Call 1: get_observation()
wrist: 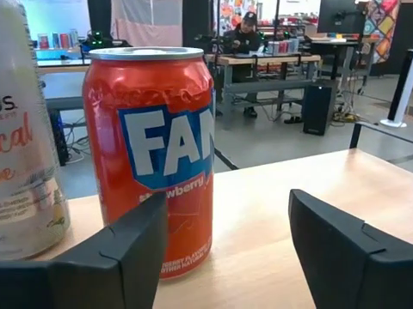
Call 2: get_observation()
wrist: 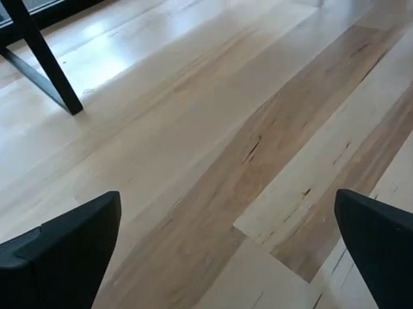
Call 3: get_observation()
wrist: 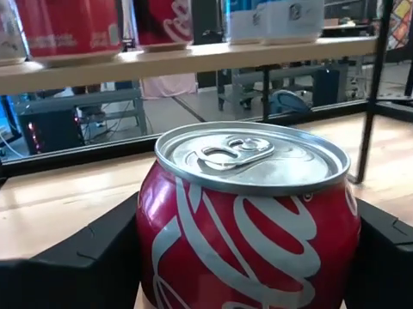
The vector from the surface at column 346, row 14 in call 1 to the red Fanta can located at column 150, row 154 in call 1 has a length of 14.8 ft.
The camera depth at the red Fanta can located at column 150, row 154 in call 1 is 0.4 ft.
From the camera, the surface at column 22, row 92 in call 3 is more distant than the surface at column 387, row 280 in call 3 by 0.4 ft.
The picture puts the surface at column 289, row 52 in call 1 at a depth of 11.2 ft.
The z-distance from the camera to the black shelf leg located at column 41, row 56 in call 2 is 0.6 ft.
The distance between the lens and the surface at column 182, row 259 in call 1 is 0.5 ft.
